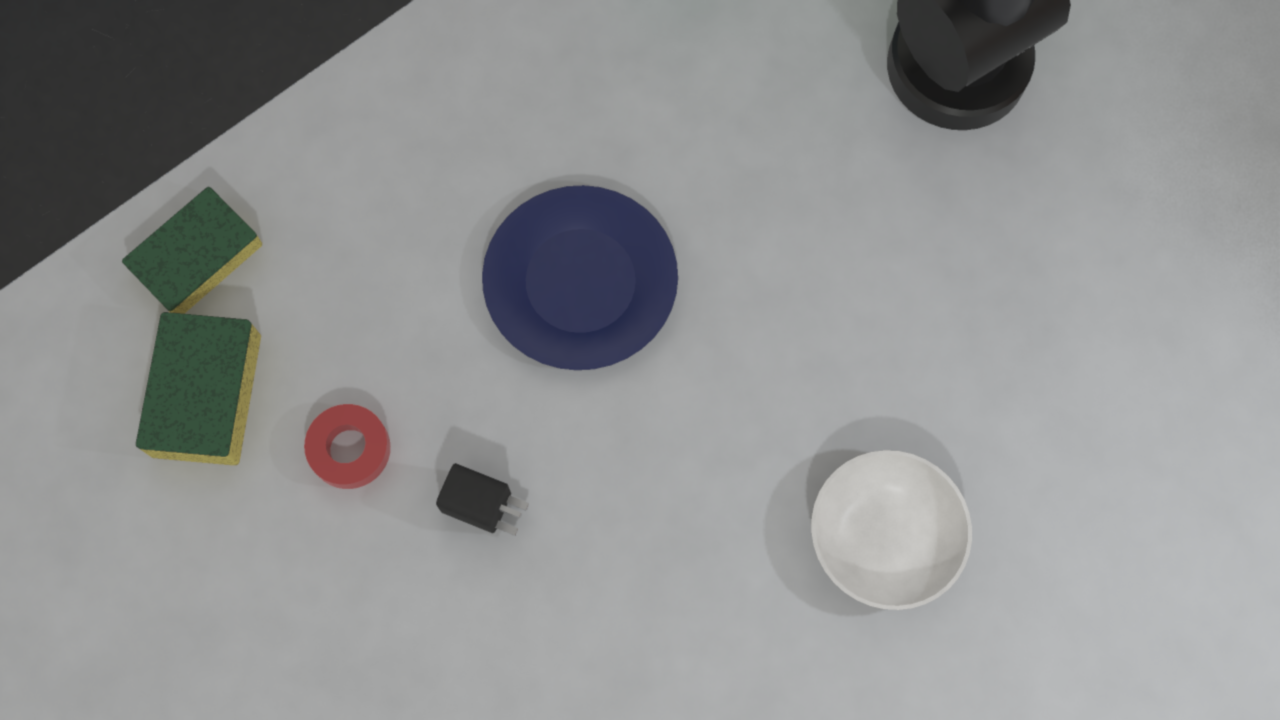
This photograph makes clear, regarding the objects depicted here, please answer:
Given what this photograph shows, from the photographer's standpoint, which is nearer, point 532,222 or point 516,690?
point 516,690

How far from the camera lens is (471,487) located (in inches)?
45.30

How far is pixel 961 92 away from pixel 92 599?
2.725 ft

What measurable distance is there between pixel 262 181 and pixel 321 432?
0.783 feet

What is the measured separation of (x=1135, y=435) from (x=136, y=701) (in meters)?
0.83

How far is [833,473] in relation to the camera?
3.812 ft

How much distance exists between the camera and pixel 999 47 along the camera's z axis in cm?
117.3

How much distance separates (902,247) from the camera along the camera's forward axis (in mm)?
1256

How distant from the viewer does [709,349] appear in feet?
4.03

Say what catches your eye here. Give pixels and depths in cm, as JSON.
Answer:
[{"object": "plate", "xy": [580, 277], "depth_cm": 124.3}, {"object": "sponge", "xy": [199, 389], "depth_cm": 117.8}]

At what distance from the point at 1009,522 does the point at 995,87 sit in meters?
0.37

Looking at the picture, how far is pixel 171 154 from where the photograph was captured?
2.09 meters

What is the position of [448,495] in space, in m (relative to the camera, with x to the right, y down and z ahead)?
(-0.150, 0.106, 1.149)

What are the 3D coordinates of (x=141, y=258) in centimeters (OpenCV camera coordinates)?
(-41.5, -8.4, 122.2)

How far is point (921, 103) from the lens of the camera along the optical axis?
49.73 inches

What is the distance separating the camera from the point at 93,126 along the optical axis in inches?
82.65

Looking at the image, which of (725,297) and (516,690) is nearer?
(516,690)
